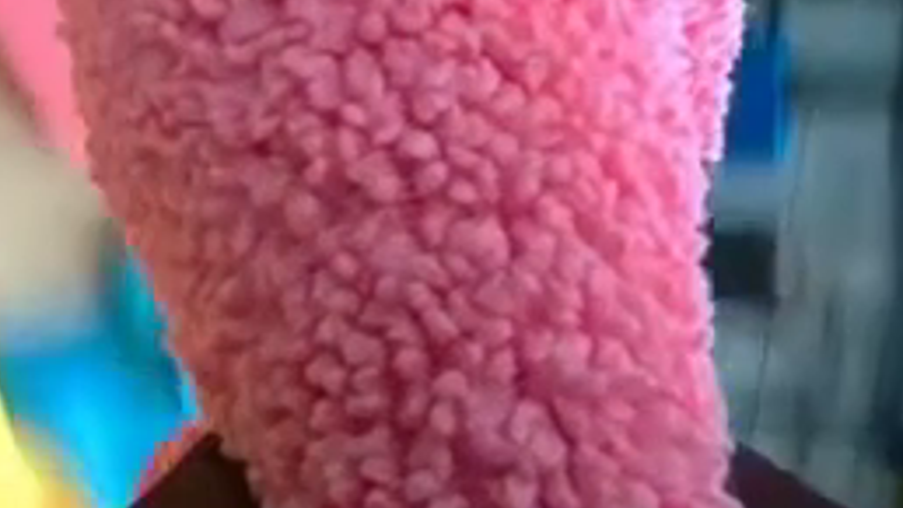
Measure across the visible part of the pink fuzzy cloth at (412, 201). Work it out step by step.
Actual size: about 3.9 cm
Edges: (131, 233), (705, 169)
Size in pixels = sqrt((705 - 131)^2 + (233 - 169)^2) = 578 px
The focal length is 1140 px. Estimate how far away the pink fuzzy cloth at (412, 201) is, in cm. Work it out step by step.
Depth = focal length * actual size / size in pixels = 1140 * 3.9 / 578 = 7.7 cm
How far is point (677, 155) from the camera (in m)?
0.076
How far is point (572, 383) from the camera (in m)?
0.065
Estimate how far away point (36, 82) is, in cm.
29.6
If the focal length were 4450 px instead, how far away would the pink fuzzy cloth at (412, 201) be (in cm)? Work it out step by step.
Depth = focal length * actual size / size in pixels = 4450 * 3.9 / 578 = 30.0 cm
